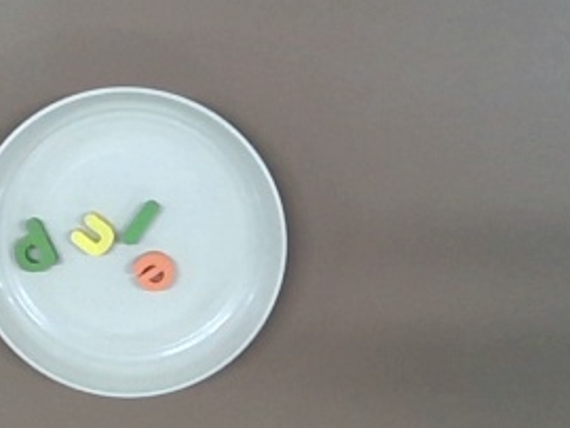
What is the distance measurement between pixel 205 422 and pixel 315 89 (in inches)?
9.25

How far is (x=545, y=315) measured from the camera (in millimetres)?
567

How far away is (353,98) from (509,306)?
6.87 inches

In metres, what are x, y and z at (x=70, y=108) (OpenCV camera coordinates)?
(-0.131, -0.064, 0.484)

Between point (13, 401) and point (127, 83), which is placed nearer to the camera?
point (127, 83)

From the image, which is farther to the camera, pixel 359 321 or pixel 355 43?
pixel 359 321

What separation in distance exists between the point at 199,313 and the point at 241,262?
0.044 m

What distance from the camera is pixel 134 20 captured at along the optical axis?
49.8cm

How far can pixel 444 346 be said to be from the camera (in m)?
0.563

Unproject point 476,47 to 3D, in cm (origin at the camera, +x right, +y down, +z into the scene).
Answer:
(11.7, -10.4, 52.6)

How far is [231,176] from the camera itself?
1.684 ft

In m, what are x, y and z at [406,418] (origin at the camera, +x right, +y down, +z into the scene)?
(0.080, 0.139, 0.571)

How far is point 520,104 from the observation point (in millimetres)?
537

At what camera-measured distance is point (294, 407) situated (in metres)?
0.561

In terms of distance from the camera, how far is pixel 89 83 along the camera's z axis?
503 millimetres

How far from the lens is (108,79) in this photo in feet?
1.652

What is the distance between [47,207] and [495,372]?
1.039 feet

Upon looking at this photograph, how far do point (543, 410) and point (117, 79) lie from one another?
1.186 ft

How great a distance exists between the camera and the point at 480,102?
0.534 metres

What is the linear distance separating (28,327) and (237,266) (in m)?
0.141
